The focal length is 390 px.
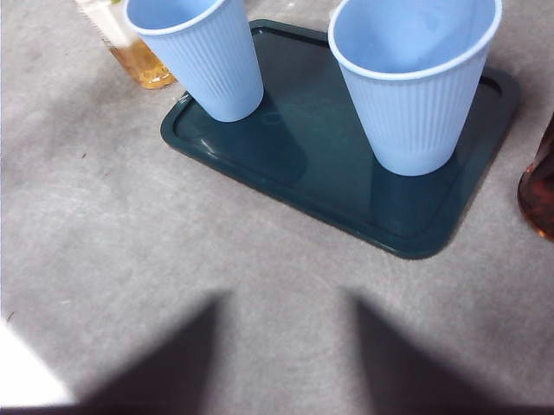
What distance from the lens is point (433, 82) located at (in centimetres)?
18.5

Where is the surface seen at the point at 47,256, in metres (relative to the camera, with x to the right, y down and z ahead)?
(-0.206, 0.044, 0.342)

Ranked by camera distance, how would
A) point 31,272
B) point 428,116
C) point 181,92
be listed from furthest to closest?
point 181,92 > point 31,272 > point 428,116

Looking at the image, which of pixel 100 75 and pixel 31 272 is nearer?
pixel 31 272

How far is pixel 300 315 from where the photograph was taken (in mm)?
259

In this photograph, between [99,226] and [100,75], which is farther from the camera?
[100,75]

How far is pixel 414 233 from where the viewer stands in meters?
0.259

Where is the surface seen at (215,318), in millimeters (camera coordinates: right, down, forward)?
(-17, 29, 99)

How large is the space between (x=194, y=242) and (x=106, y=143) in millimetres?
161

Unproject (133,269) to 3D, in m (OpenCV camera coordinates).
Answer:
(-0.119, 0.050, 0.311)

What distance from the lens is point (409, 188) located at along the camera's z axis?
10.80 inches

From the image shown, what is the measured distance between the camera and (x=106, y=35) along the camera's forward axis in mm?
350

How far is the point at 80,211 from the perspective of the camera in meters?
0.356

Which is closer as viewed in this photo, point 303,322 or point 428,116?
point 428,116

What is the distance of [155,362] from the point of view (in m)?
0.080

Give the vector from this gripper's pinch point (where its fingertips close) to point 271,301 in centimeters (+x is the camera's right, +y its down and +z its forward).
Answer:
(-1.0, 3.6, 14.5)

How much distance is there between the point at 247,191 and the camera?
31.6 centimetres

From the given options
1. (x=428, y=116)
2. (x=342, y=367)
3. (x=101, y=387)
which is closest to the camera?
(x=428, y=116)

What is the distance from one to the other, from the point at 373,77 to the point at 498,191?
13.3 cm

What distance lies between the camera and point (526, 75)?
0.294m

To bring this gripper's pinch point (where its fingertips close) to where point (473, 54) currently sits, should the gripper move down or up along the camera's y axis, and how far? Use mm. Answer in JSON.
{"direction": "up", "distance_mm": 99}

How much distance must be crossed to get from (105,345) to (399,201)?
0.776 feet

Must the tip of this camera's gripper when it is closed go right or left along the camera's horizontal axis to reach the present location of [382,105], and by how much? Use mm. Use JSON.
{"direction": "right", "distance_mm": 51}

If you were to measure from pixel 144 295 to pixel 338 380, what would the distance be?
0.514 feet

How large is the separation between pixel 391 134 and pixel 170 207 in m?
0.193

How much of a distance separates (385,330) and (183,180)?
20.5 cm

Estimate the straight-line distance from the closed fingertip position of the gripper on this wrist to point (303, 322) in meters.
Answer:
0.141
